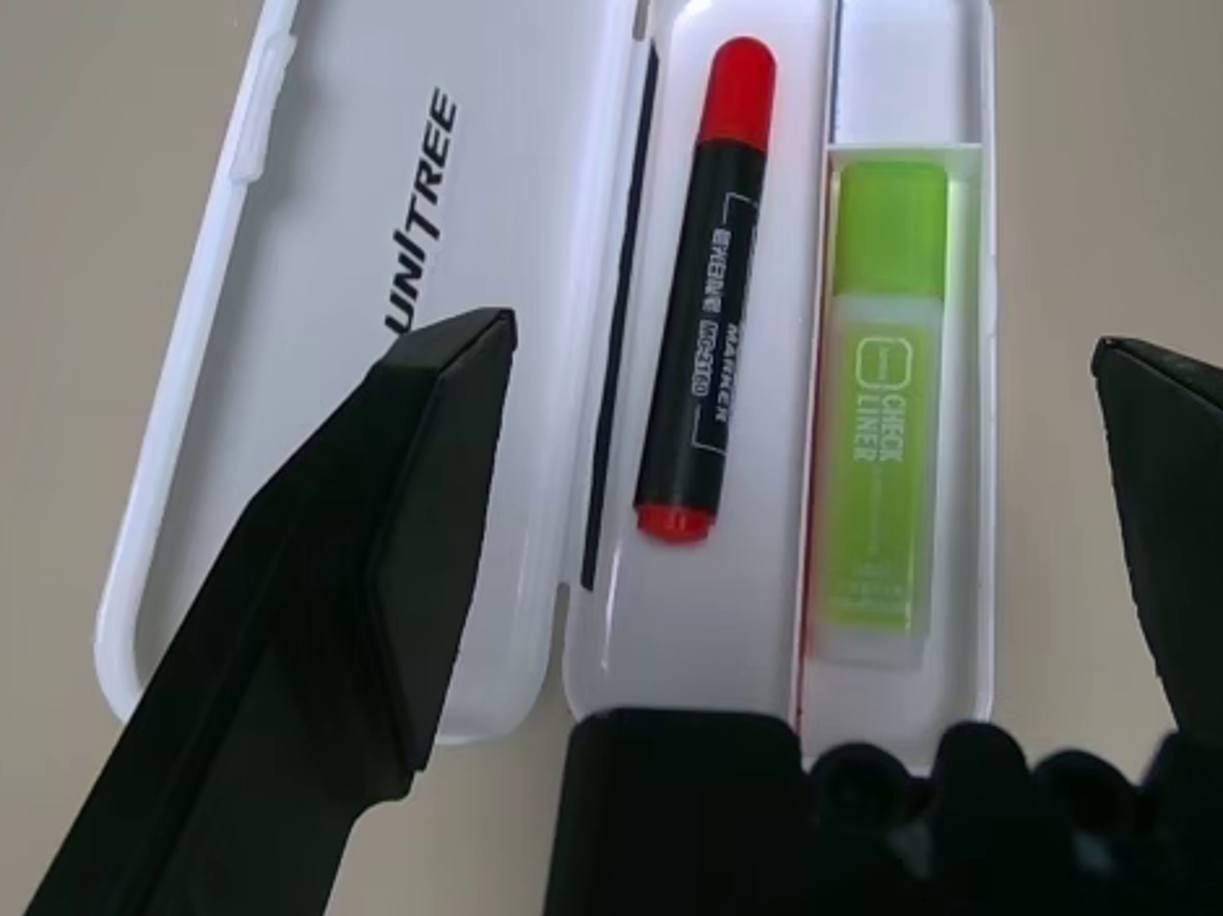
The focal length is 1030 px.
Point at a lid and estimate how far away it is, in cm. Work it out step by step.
Position in the image: (896, 201)
Opposite edges: (836, 225), (945, 231)
Apparent size = √((945 - 836)² + (231 - 225)²) = 109 px
Physical size ≈ 2.5 cm
Depth = focal length · physical size / apparent size = 1030 · 2.5 / 109 = 23.6 cm
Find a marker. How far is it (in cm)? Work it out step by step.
Position in the image: (680, 474)
Opposite edges: (673, 284), (745, 296)
Apparent size = √((745 - 673)² + (296 - 284)²) = 73 px
Physical size ≈ 1.7 cm
Depth = focal length · physical size / apparent size = 1030 · 1.7 / 73 = 24.0 cm
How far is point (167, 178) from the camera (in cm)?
29.1
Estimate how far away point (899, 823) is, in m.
0.062
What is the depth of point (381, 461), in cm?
8.8
